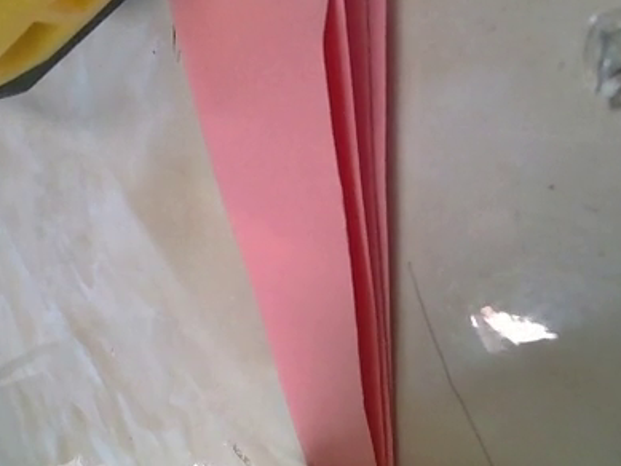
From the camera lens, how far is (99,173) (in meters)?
0.130

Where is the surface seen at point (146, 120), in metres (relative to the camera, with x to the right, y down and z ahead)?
(-0.029, -0.020, 0.111)

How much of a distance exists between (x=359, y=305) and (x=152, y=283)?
0.191ft

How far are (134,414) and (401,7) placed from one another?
0.110 m

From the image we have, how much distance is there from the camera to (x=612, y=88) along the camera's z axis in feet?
0.169

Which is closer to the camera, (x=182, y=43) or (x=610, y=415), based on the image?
(x=610, y=415)

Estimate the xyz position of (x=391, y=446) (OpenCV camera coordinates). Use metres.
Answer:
(0.010, 0.027, 0.077)

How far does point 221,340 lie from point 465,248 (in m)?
0.053

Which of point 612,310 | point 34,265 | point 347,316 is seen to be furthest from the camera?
point 34,265

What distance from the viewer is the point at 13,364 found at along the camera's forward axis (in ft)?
0.714

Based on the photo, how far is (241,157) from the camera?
0.088 m

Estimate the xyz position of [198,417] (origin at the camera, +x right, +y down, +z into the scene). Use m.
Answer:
(-0.021, 0.035, 0.116)

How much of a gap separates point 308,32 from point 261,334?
0.044 metres

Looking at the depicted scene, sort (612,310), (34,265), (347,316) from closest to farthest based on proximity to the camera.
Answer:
(612,310)
(347,316)
(34,265)

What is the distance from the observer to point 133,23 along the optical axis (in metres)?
0.108

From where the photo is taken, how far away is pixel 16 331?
0.674ft

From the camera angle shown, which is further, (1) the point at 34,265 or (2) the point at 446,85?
(1) the point at 34,265

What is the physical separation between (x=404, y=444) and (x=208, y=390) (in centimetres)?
4.7

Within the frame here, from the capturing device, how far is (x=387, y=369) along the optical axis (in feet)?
0.246

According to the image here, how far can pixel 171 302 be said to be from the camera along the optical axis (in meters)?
0.116

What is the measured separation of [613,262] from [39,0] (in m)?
0.062

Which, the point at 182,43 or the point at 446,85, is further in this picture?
the point at 182,43

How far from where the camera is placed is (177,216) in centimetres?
10.8
